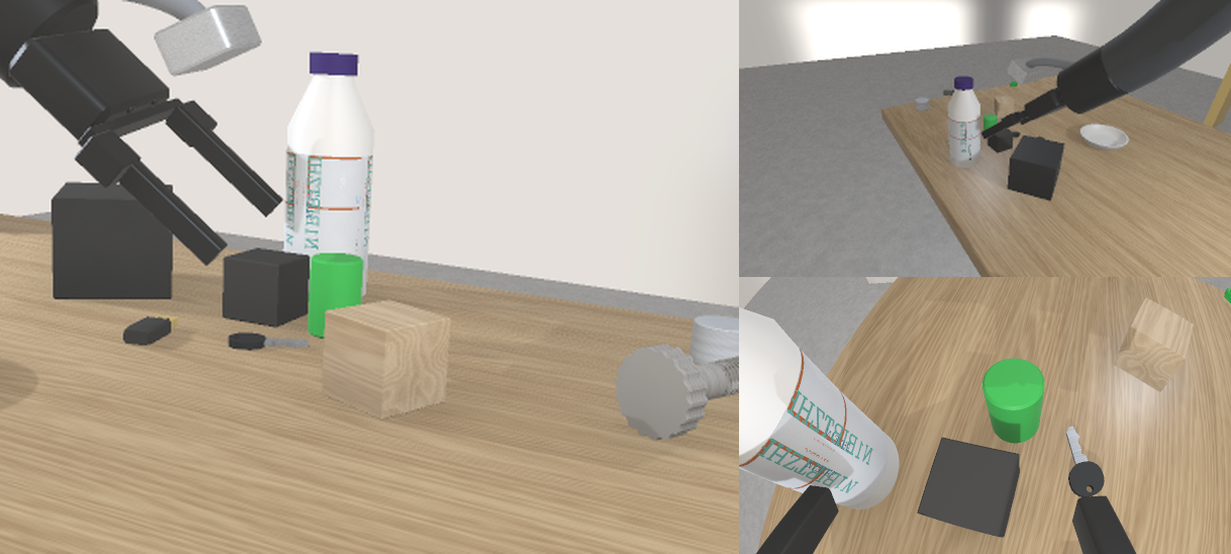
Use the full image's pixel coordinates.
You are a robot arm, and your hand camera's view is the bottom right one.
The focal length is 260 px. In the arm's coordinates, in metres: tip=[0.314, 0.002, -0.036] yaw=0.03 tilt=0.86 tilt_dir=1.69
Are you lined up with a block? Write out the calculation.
Block: at (971, 486)
Where the gripper would land, going straight down: (954, 515)
Error right in the picture ≈ 0.006 m
Error up in the picture ≈ 0.012 m
Picture right, in the arm's axes = (cos(yaw), sin(yaw)) = (cos(0.03), sin(0.03)) = (1.000, 0.030)
Picture up, in the arm's axes = (-sin(yaw), cos(yaw)) = (-0.030, 1.000)
Move = error right × picture right + error up × picture up = 0.006 × (1.000, 0.030) + 0.012 × (-0.030, 1.000) = (0.006, 0.012) m
New position = tip + move = (0.314, 0.002) + (0.006, 0.012) = (0.320, 0.014) m
Length of the move = √(0.006² + 0.012²) = 0.013 m
Lined up (within 0.02 m)? 0.013 < 0.02, so yes
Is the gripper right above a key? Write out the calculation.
Key: at (1083, 469)
Where the gripper would land, going straight down: (954, 515)
Error right in the picture ≈ 0.062 m
Error up in the picture ≈ 0.026 m
Picture right, in the arm's axes = (cos(yaw), sin(yaw)) = (cos(0.03), sin(0.03)) = (1.000, 0.030)
Picture up, in the arm's axes = (-sin(yaw), cos(yaw)) = (-0.030, 1.000)
Move = error right × picture right + error up × picture up = 0.062 × (1.000, 0.030) + 0.026 × (-0.030, 1.000) = (0.061, 0.028) m
New position = tip + move = (0.314, 0.002) + (0.061, 0.028) = (0.375, 0.030) m
Length of the move = √(0.061² + 0.028²) = 0.067 m
Lined up (within 0.02 m)? 0.067 ≥ 0.02, so no
